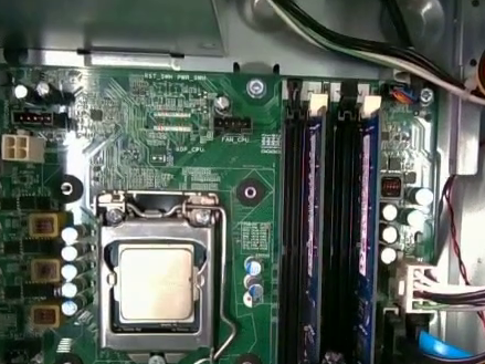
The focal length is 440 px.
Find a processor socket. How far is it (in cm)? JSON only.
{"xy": [154, 292], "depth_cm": 17.9}
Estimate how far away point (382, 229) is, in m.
0.181
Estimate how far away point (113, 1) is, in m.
0.135
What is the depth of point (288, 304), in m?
0.185
